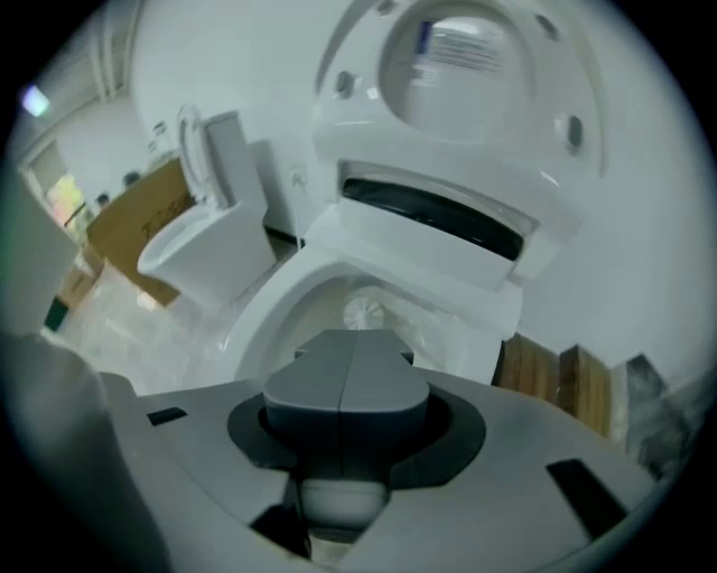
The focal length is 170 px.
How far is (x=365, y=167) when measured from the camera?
9.51 inches

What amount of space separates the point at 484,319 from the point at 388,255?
0.186 m

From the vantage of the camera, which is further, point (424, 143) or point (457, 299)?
point (457, 299)

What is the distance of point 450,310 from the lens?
252 millimetres

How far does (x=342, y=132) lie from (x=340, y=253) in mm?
200

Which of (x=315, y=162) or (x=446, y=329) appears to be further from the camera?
(x=315, y=162)

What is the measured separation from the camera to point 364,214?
272 millimetres

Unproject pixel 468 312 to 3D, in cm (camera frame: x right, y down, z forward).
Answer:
(17.3, 4.6, 23.4)

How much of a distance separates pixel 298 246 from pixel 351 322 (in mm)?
695

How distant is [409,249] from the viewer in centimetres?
25.7

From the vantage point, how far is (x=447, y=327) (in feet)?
0.904

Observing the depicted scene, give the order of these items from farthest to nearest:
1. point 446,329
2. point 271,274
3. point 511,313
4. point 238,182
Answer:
1. point 271,274
2. point 238,182
3. point 446,329
4. point 511,313

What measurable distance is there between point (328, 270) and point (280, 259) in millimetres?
701

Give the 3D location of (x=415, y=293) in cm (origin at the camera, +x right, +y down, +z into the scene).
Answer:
(9.5, 1.7, 27.1)

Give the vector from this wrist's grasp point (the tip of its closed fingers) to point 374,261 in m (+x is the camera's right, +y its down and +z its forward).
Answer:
(0.036, -0.090, 0.177)

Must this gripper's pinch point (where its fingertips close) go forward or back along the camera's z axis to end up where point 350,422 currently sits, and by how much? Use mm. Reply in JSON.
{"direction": "back", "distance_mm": 52}

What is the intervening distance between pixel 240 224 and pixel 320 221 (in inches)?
19.18

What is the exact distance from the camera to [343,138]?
206 millimetres

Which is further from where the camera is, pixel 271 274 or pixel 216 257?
pixel 271 274

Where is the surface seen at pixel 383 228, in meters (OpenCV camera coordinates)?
(0.042, -0.088, 0.264)

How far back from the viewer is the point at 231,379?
18.5 centimetres

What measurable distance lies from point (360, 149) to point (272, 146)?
1.873 ft

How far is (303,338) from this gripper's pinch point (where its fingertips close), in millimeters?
277

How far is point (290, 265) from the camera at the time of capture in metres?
0.317

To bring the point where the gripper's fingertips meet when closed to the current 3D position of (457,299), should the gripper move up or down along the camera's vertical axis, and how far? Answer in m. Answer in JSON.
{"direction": "up", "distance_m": 0.028}

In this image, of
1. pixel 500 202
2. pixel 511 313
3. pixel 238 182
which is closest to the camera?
pixel 500 202

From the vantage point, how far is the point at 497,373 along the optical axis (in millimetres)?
457
